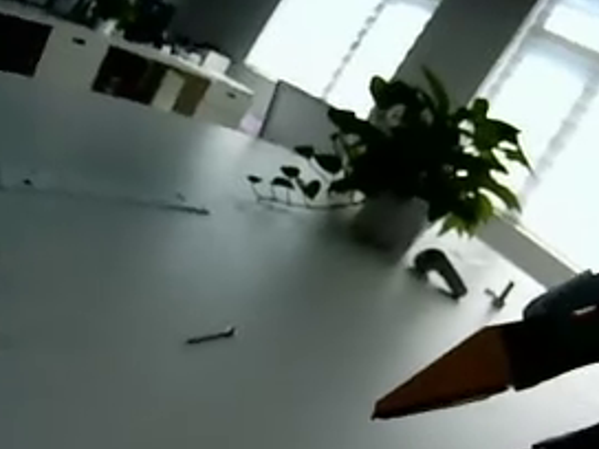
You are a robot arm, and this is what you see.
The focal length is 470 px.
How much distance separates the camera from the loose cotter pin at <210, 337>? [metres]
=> 0.361 m
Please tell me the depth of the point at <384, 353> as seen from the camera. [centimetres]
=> 48.4 cm
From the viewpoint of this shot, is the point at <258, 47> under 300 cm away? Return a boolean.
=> False
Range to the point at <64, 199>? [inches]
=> 18.2 in
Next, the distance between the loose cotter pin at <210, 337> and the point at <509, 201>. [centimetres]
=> 65.4 cm
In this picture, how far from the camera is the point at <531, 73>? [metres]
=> 2.481 m
